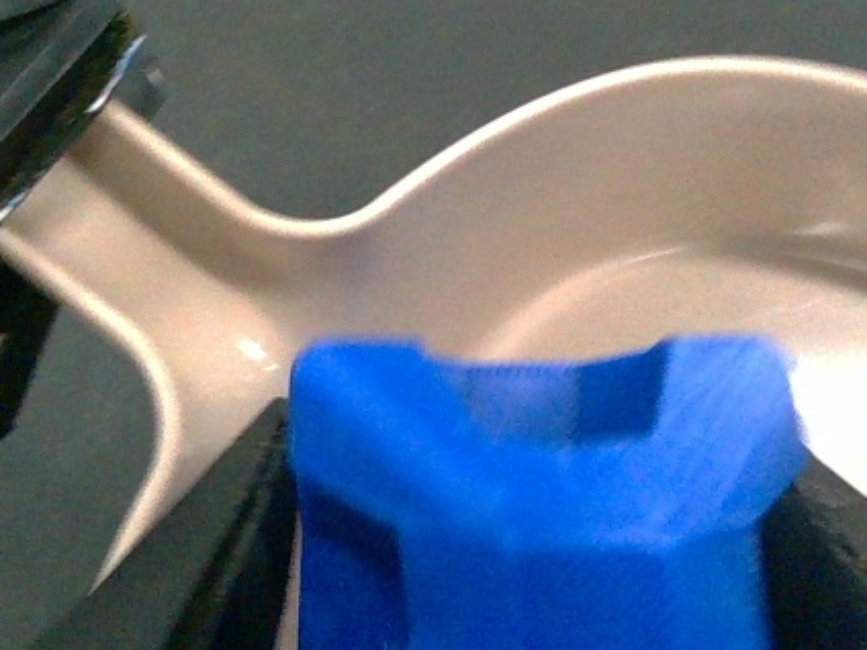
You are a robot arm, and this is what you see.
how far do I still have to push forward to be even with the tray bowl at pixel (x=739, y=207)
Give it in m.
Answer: 0.073
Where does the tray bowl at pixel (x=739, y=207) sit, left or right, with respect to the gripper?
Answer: right
